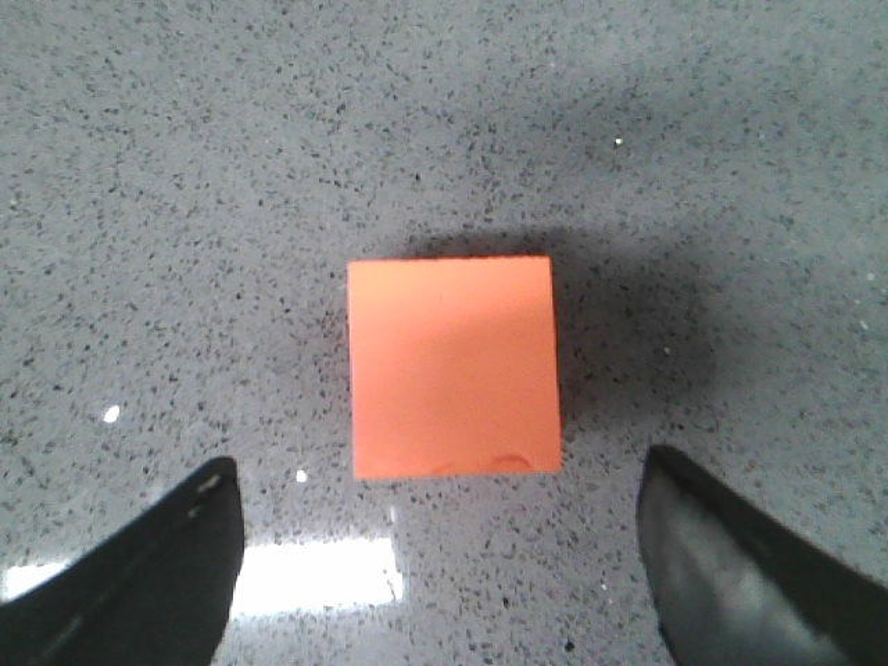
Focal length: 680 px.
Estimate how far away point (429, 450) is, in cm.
19.3
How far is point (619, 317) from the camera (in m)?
0.26
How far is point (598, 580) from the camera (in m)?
0.25
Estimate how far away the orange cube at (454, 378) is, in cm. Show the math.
Physical span: about 6.2 cm
Edge pixels: (450, 259), (458, 474)
Span in pixels = sqrt((458 - 450)^2 + (474 - 259)^2) = 215 px
Depth = focal length * physical span / span in pixels = 680 * 6.2 / 215 = 19.6 cm
